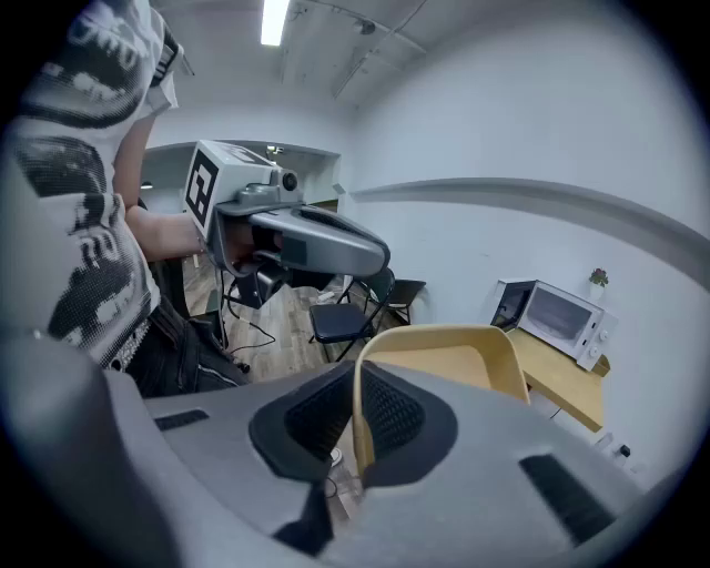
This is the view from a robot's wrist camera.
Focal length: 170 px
Q: Based on this photo, what's the distance between the point at x=257, y=210 and the point at x=261, y=348?
[A] 144cm [B] 81cm [C] 46cm
A: [A] 144cm
Q: From the camera, how far is the point at x=406, y=395?
[A] 3cm [B] 2cm [C] 7cm [D] 14cm
A: [C] 7cm
Q: What's the distance to the point at x=348, y=172 from the camera position?
[A] 44cm [B] 79cm [C] 257cm [D] 142cm
A: [C] 257cm
Q: depth from camera for the point at x=261, y=348
[A] 122cm [B] 481cm [C] 61cm [D] 242cm
A: [A] 122cm
Q: Determine whether the point at x=426, y=190 is positioned farther from the camera than the point at x=257, y=210.
[A] No [B] Yes
A: [B] Yes
Q: When you look at this picture and think about how far things are from the camera, which would you say is nearer, the point at x=296, y=294 or the point at x=403, y=213?
[A] the point at x=403, y=213 [B] the point at x=296, y=294
A: [A] the point at x=403, y=213
